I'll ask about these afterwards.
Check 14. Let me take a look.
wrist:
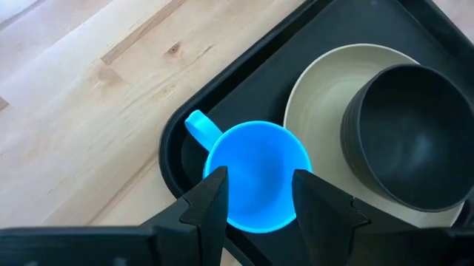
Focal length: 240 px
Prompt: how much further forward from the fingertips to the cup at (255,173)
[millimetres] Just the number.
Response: 151

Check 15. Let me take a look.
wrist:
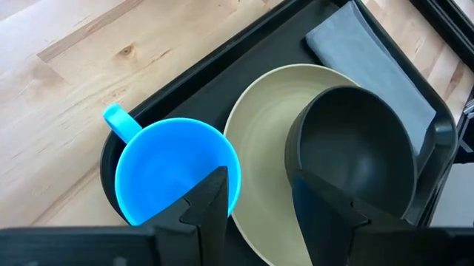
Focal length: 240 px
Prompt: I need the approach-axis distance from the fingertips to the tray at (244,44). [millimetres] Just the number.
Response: 244

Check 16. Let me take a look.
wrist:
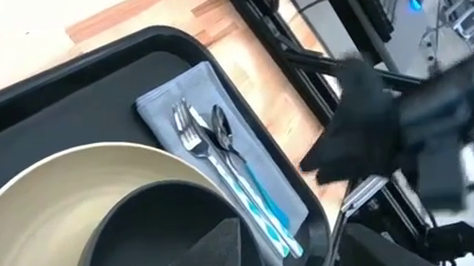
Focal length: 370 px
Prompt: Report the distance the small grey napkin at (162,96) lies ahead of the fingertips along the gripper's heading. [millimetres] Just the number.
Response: 310

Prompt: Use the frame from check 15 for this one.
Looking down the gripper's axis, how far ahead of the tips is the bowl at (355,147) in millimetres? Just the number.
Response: 210

